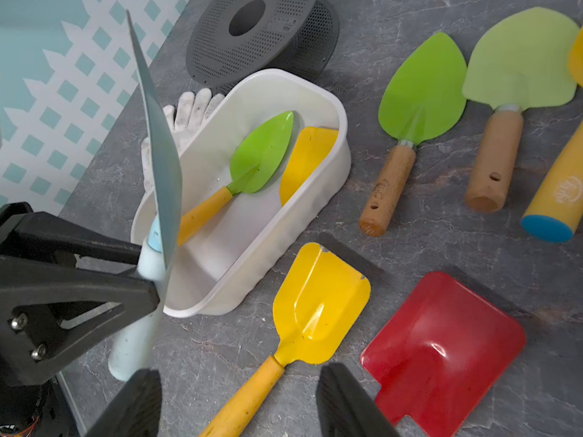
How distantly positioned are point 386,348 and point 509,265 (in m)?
0.103

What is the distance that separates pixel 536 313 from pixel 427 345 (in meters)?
0.069

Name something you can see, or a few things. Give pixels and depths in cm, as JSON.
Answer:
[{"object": "red shovel", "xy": [440, 355], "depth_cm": 24.6}, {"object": "green shovel", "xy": [261, 150], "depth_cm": 37.8}, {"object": "loose yellow shovel", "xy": [319, 300], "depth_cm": 28.3}, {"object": "tabletop", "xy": [527, 258], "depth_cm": 25.4}]

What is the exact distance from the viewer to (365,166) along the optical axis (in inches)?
12.96

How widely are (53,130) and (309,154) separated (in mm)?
536

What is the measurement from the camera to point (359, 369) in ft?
0.874

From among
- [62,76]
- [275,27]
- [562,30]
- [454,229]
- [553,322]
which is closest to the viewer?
[553,322]

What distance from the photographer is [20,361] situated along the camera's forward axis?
141 mm

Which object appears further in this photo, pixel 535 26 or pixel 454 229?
pixel 535 26

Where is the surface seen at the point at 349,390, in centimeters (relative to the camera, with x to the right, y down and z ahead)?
(1.3, 4.0, 8.3)

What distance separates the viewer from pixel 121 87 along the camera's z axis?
24.84 inches

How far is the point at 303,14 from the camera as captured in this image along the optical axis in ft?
1.148

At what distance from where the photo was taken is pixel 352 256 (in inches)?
11.85

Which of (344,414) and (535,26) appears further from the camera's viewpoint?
(535,26)

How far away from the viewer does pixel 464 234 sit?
274mm

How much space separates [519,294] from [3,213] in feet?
1.108

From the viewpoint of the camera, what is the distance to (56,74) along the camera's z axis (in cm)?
52.8

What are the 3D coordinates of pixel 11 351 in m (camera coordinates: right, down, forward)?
(-0.139, 0.062, 0.137)
